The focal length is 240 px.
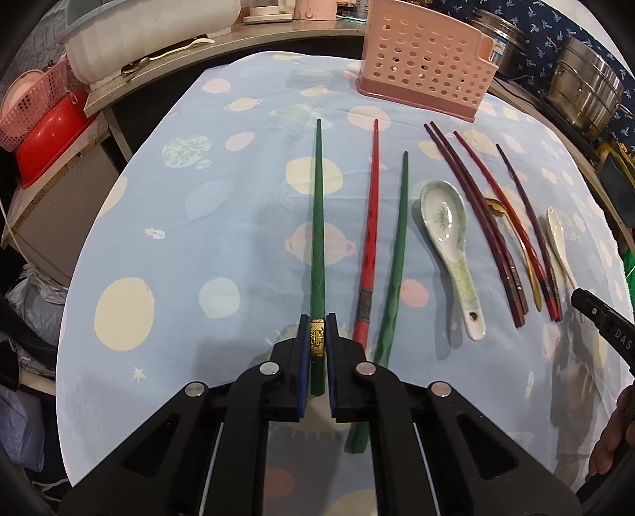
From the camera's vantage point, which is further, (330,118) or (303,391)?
(330,118)

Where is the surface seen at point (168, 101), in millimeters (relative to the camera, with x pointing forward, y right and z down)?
(315, -273, -285)

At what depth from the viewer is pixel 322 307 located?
0.441 feet

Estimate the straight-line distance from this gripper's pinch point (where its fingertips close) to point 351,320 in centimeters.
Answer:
2.0

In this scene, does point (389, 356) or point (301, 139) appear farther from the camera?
point (301, 139)

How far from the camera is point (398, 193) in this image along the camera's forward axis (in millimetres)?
184

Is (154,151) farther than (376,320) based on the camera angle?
Yes

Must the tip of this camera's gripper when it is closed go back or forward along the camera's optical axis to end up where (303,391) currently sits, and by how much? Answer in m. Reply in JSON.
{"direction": "back", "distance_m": 0.057}

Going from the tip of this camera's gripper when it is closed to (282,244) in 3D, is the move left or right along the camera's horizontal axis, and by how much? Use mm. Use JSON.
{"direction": "left", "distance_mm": 22}

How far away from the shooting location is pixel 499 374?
11.7cm

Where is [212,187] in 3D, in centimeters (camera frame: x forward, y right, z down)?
(17.6, -8.3, -5.6)

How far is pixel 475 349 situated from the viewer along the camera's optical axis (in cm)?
12.6

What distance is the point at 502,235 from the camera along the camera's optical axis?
0.564ft

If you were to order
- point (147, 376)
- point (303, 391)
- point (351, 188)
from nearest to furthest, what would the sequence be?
point (303, 391)
point (147, 376)
point (351, 188)

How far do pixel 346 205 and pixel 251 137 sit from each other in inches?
4.66

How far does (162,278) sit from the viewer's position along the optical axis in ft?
0.46

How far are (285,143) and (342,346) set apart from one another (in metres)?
0.18

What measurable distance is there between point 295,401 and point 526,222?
0.871 ft

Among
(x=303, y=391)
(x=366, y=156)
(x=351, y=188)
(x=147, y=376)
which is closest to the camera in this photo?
(x=303, y=391)

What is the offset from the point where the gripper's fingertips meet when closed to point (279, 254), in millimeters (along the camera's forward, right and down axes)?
(21, -24, -37)

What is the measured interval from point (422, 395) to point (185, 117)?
0.33 m

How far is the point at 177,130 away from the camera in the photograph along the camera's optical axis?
0.699 feet

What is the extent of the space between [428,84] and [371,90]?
79 mm

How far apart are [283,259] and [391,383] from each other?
10.1cm

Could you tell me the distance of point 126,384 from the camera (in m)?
0.10

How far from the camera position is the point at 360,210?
0.17m

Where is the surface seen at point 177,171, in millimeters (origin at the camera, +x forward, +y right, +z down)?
(184, -125, -77)
